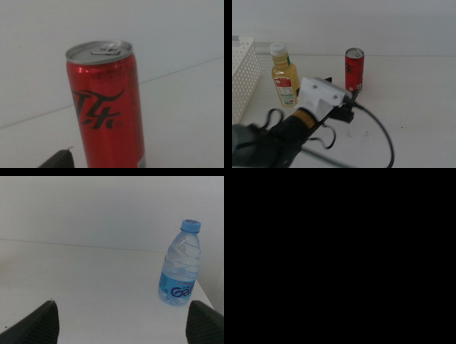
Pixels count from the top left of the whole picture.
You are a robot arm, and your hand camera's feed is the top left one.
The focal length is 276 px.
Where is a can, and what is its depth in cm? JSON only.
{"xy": [108, 118], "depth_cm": 21.6}
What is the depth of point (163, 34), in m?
0.466
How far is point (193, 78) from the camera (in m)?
0.498
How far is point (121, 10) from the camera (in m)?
0.411
